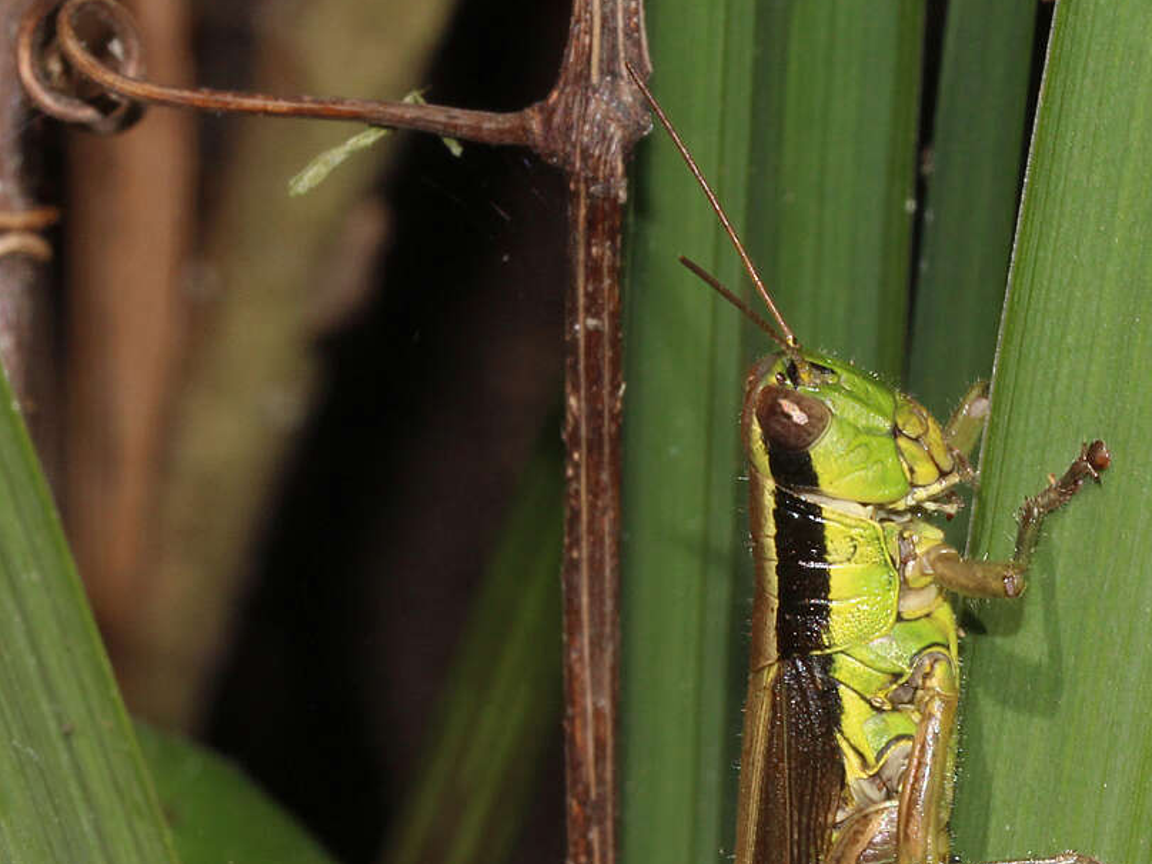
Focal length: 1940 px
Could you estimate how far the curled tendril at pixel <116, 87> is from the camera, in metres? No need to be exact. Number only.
0.05

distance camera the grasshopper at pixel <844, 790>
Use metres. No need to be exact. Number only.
0.06

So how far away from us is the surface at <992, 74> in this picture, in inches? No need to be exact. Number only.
2

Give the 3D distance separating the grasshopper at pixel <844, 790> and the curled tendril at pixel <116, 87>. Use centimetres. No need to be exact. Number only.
3

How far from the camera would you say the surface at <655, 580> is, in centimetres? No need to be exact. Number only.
5

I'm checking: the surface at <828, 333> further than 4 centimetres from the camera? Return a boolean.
true

